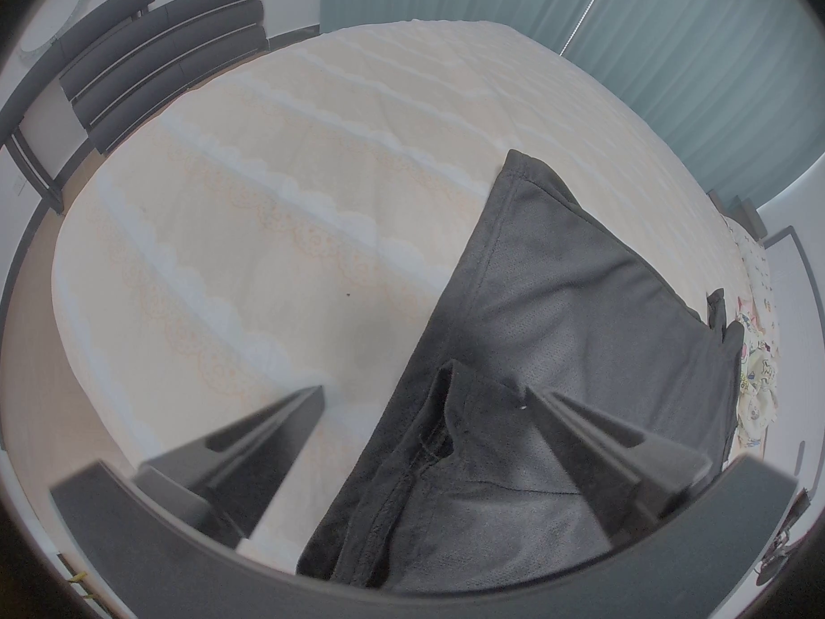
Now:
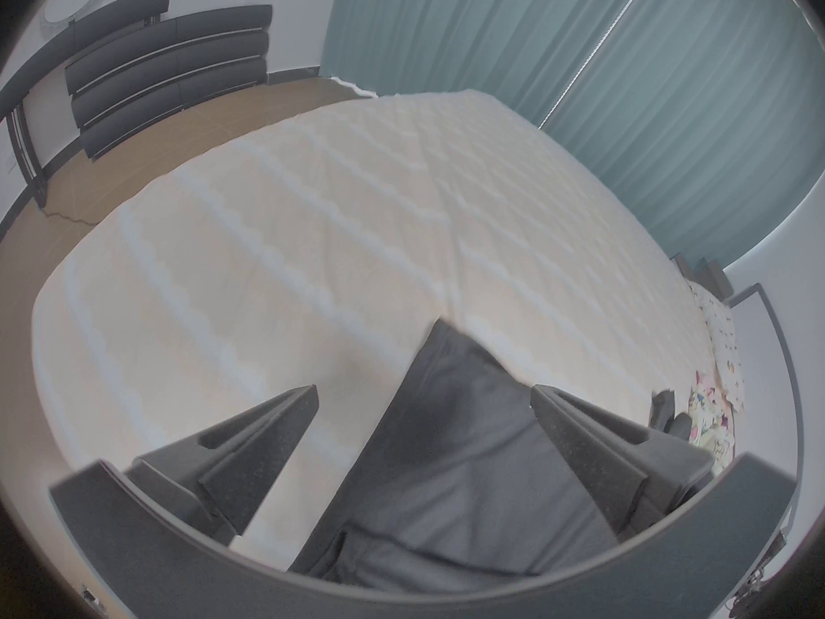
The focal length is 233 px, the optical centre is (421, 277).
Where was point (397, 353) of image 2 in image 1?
[474, 188]
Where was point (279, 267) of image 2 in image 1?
[337, 123]
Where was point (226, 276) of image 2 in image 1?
[281, 133]
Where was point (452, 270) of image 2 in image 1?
[510, 133]
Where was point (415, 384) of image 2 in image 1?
[501, 210]
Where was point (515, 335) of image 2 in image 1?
[581, 195]
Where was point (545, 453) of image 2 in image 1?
[636, 307]
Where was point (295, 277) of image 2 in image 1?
[356, 128]
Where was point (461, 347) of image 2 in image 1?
[538, 182]
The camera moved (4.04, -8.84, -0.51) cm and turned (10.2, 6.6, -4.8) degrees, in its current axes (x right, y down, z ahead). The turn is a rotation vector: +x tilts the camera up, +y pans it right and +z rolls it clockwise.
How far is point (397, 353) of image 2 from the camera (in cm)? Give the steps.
In image 1: (474, 188)
Lens distortion: small
Corrected for the turn = (474, 188) rotated by (-10.2, -6.6, 4.8) degrees = (450, 237)
Parallax in y = 237 - 353 = -116 px
Pixels from centre = 237 - 277 = -40 px
Depth = (focal length * move down - pixels from centre * move ahead) / parallax = (233 * (-8.84) - (-40) * (-0.51)) / (-116) = (-2059.72 - 20.4) / (-116) = -2080.12 / (-116) = 17.9 cm
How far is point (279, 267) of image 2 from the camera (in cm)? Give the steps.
In image 1: (337, 123)
Lens distortion: too large to triangulate
Depth ≈ 17.0 cm
